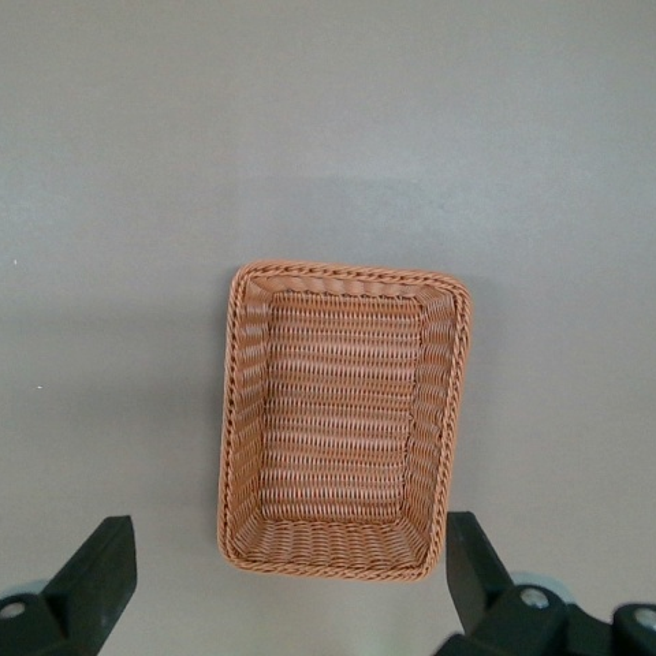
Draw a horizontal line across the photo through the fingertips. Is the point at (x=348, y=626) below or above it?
below
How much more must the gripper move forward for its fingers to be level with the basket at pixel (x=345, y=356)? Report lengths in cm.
43.4 centimetres
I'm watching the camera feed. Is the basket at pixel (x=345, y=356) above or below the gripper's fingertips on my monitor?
above
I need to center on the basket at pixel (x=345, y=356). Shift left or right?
right
